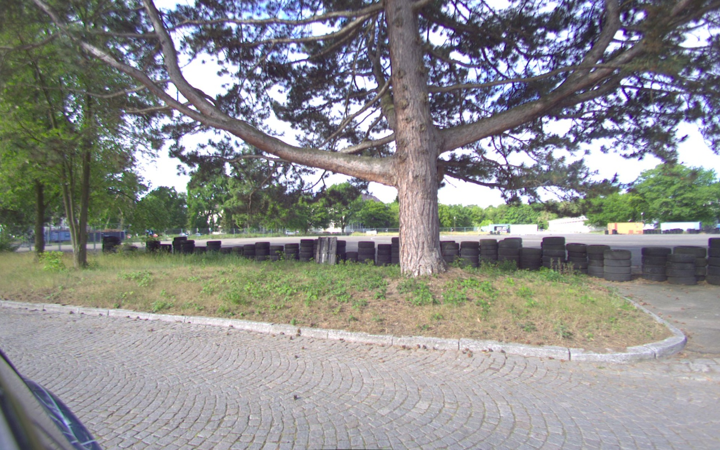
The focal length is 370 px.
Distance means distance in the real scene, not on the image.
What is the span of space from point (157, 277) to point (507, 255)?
35.5 feet

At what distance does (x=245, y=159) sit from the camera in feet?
40.9

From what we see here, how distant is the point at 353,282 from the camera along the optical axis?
26.5 feet

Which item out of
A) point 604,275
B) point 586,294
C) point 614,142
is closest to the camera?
point 586,294

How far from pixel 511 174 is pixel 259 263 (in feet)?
33.7

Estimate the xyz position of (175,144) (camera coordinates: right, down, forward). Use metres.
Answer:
(-6.87, -2.93, 14.35)

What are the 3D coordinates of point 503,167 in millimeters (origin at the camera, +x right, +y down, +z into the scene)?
(3820, -1396, 9628)

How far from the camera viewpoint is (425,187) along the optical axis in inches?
302

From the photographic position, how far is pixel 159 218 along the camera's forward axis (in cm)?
1757

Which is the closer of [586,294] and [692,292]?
[586,294]

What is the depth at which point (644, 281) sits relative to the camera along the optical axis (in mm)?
10049

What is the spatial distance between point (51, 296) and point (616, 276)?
13.9 meters

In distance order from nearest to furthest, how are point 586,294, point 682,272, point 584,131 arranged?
point 586,294 < point 682,272 < point 584,131

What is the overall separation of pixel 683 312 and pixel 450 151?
5077mm

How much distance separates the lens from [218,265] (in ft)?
46.8

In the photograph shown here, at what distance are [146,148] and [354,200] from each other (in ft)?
23.9

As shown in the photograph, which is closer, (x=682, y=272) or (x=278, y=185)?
(x=682, y=272)

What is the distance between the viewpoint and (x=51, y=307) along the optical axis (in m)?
7.86

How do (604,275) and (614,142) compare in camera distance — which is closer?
(604,275)

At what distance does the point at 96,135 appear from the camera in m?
10.6

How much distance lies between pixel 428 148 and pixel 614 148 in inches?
294

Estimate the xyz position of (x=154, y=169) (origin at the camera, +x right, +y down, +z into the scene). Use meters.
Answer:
(-7.75, -2.06, 14.51)

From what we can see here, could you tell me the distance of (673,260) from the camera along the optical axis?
9538mm
